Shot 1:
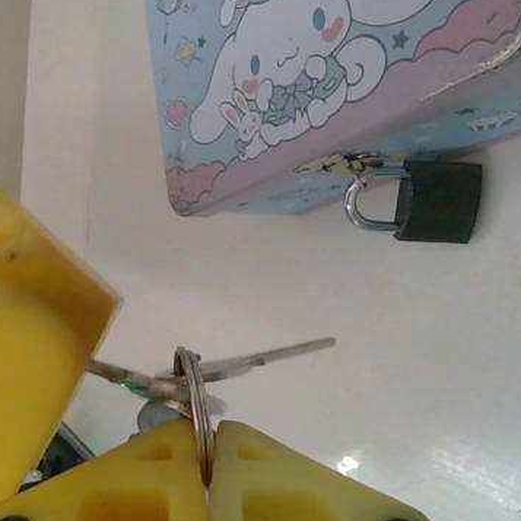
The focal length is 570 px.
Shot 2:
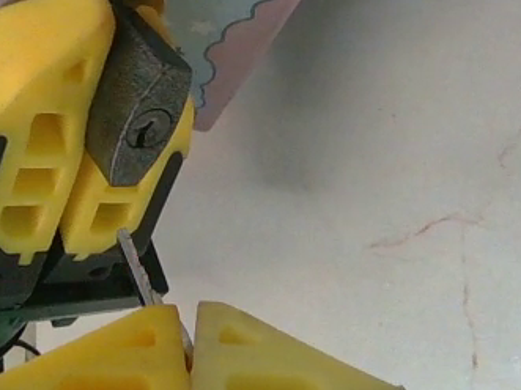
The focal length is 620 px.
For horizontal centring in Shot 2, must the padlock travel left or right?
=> right
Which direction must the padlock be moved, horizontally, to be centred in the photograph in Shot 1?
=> left
